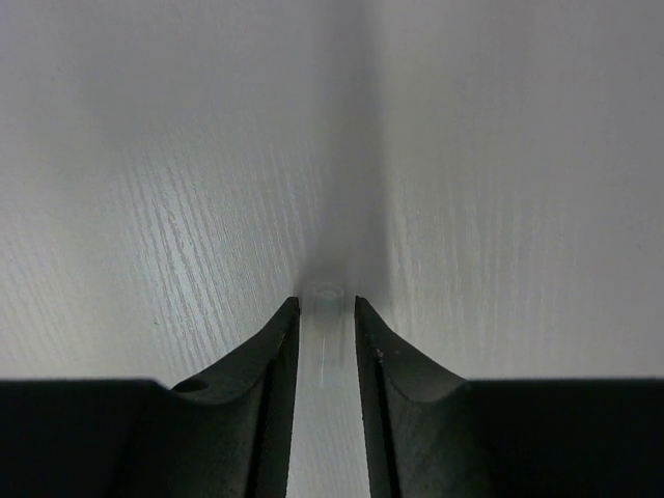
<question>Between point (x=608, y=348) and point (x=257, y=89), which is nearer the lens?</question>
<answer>Point (x=257, y=89)</answer>
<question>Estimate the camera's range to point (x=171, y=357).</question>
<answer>160 mm</answer>
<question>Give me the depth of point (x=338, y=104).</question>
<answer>131 mm</answer>
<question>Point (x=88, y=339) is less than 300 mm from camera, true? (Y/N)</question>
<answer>Y</answer>
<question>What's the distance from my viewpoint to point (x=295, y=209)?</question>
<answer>142 mm</answer>
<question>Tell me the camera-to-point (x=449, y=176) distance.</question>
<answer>140 mm</answer>
